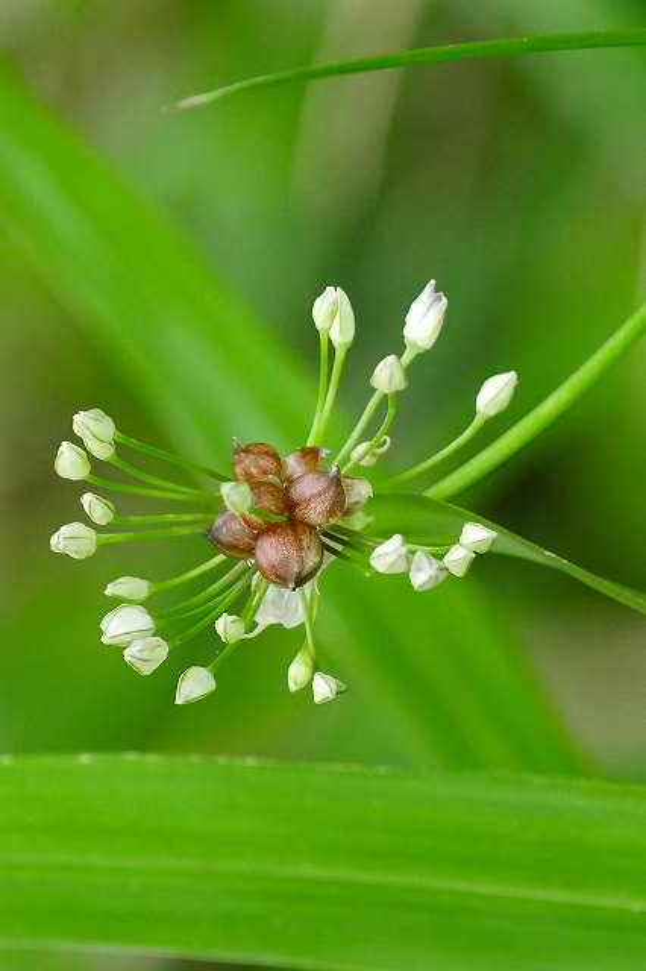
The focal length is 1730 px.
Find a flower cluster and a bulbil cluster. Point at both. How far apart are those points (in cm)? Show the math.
Flower cluster: at (269, 518), depth ≈ 12.0 cm
Bulbil cluster: at (285, 512), depth ≈ 12.2 cm
Gap in the image plane ≈ 0.1 cm
Depth gap = 12.2 − 12.0 = 0.2 cm
Straight-line distance = √(gap in the image plane² + depth gap²) = √(0.1² + 0.2²) = 0.2 cm
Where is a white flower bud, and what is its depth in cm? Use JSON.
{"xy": [425, 319], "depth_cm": 12.8}
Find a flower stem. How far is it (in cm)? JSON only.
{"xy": [138, 489], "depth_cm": 12.4}
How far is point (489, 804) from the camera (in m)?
0.123
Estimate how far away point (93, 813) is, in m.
0.126
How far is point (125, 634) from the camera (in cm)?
12.4
